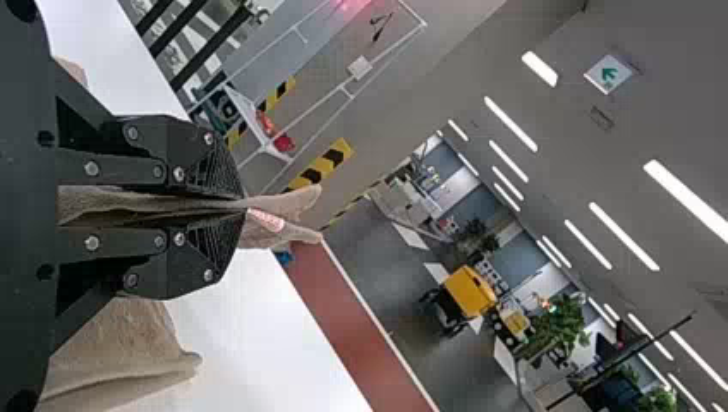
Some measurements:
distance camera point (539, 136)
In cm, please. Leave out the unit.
556

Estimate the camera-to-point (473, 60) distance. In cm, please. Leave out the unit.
240

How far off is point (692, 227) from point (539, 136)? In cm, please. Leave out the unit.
235

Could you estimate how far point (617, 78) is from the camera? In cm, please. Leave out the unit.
269

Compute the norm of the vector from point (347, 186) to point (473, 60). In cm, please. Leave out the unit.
121

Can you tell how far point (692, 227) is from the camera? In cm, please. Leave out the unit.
368

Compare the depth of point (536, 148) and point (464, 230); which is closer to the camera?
point (536, 148)

